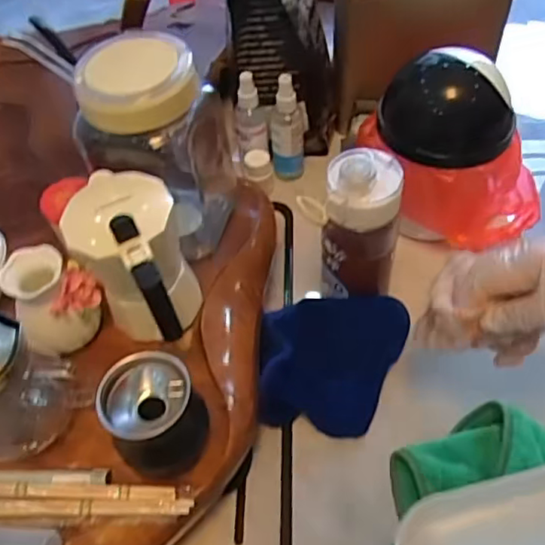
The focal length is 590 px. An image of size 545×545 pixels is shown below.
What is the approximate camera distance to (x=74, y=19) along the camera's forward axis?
6.798ft

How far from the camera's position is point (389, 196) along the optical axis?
484 millimetres

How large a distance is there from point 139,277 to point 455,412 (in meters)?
0.893

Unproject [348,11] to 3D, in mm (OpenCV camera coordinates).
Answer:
(82, -284, 650)

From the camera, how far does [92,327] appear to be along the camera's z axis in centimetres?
52.0

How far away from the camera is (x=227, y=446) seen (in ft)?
1.564

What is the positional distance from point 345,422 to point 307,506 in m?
0.086

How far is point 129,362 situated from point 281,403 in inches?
7.12

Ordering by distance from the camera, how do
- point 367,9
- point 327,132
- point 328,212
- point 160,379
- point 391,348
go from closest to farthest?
point 160,379 → point 328,212 → point 391,348 → point 367,9 → point 327,132

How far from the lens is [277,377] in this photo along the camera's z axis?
56.6cm

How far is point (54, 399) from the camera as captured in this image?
474 millimetres

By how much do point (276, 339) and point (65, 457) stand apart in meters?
0.214

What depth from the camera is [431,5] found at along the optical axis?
0.646 metres

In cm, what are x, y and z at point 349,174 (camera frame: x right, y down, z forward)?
(6.4, -8.1, 49.0)

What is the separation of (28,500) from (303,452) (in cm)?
22.9

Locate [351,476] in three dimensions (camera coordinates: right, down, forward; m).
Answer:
(0.069, 0.180, 0.520)

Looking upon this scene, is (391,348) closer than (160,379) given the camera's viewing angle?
No

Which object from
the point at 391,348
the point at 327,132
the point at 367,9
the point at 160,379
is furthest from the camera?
the point at 327,132

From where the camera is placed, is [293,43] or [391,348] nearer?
[391,348]

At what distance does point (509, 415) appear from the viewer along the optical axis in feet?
1.665

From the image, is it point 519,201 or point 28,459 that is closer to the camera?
point 28,459

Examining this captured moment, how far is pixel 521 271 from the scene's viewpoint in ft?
1.273

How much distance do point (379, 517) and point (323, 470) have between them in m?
0.061
